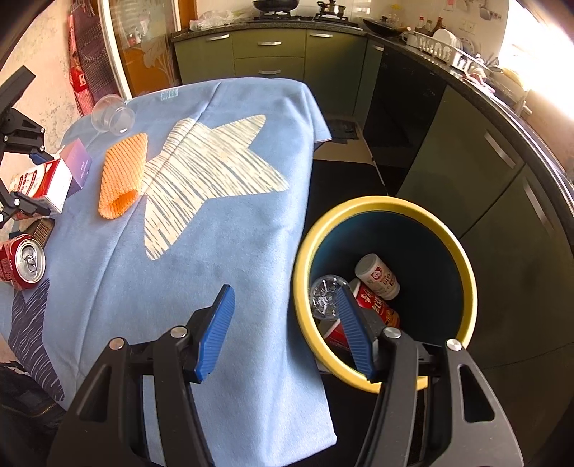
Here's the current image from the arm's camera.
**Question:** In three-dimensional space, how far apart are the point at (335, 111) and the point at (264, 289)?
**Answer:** About 65.9 inches.

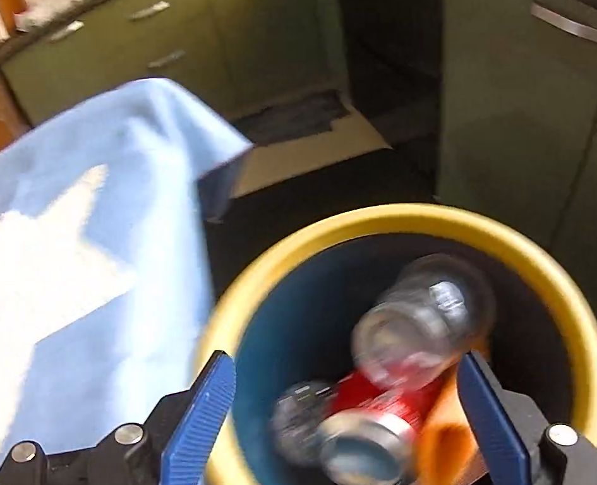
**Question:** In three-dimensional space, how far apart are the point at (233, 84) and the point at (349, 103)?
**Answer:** About 19.2 inches.

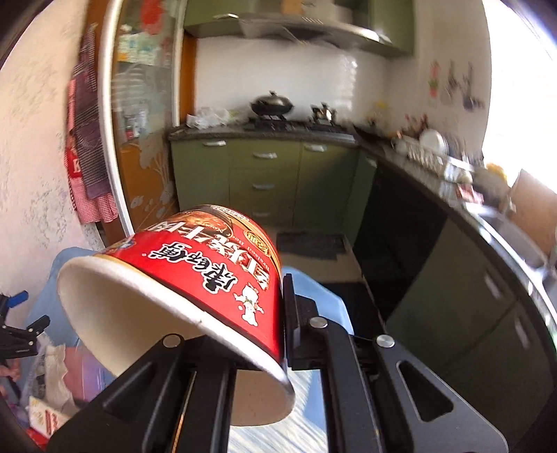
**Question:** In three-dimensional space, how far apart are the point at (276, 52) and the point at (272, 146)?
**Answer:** About 36.5 inches.

